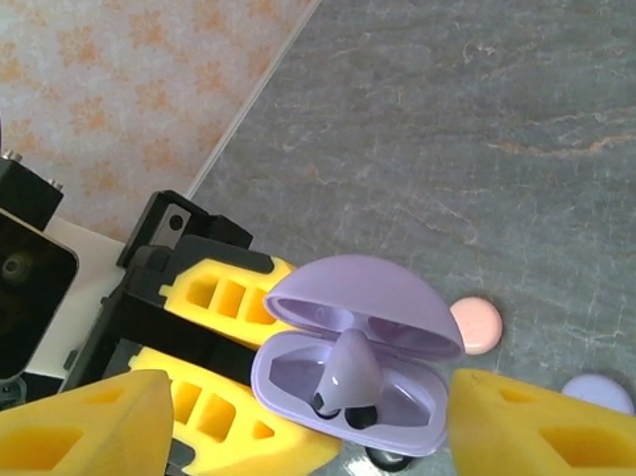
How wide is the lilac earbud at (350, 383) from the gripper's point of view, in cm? It's about 1.5 cm across.
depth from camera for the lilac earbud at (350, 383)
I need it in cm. It's 12.6 cm away.
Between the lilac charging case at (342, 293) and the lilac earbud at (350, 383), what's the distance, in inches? 0.9 in
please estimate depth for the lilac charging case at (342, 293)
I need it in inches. Estimated at 4.8 in.
